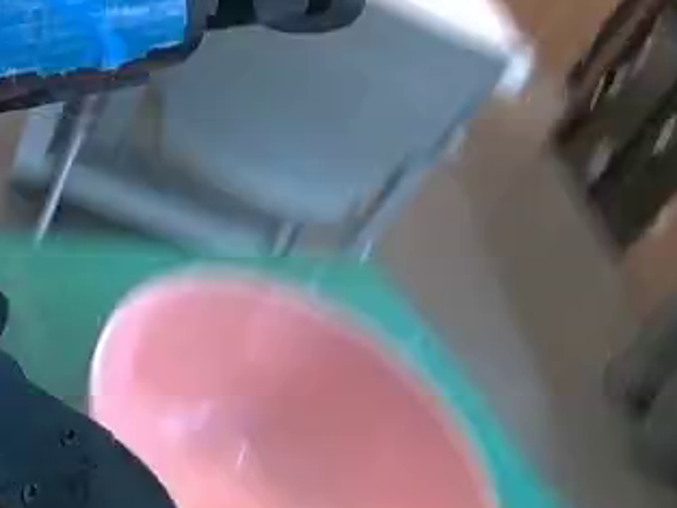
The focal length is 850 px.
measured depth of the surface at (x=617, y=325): 226 centimetres
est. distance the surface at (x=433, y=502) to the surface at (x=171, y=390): 14 centimetres
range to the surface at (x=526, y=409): 178 centimetres
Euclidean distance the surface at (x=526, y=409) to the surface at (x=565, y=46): 175 centimetres
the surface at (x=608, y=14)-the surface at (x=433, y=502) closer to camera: the surface at (x=433, y=502)
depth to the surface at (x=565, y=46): 312 centimetres
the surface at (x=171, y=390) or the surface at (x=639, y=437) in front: the surface at (x=171, y=390)
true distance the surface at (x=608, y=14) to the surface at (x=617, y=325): 126 centimetres
